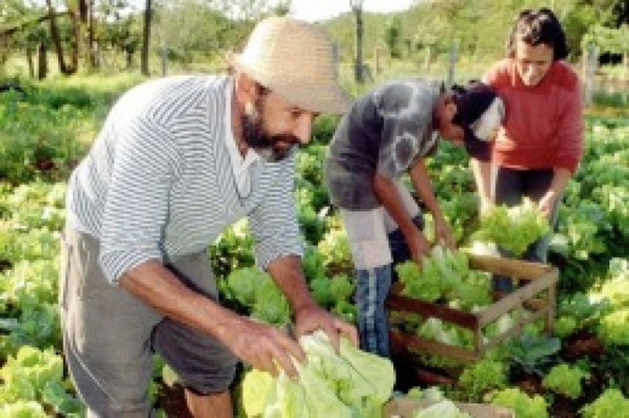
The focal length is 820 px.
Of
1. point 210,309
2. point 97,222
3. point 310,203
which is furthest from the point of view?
point 310,203

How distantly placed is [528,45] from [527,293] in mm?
1355

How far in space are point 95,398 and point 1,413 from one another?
0.94 meters

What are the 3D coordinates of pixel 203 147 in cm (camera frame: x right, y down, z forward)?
(-34, -19, 251)

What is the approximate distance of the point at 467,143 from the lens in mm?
3957

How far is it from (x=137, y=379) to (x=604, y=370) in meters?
2.96

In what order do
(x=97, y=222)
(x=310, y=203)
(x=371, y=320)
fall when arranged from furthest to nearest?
1. (x=310, y=203)
2. (x=371, y=320)
3. (x=97, y=222)

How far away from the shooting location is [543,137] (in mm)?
5035

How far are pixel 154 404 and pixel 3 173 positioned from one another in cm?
661

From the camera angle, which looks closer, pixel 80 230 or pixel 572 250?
pixel 80 230

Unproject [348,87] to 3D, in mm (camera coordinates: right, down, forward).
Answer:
(719, -2549, 17188)

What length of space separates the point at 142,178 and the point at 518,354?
9.54ft

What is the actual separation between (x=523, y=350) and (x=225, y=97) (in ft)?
9.20

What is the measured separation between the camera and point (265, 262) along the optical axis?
3039 millimetres

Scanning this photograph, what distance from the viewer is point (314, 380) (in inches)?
94.7

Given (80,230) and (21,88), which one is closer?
(80,230)

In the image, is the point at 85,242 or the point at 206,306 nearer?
the point at 206,306

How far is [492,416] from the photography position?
109 inches

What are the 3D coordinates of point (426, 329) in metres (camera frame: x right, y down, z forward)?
(0.63, 0.68, 4.63)

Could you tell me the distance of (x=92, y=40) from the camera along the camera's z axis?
30.0 m

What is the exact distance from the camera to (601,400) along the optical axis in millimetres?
3957

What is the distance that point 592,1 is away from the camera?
34.6m

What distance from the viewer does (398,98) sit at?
377 cm
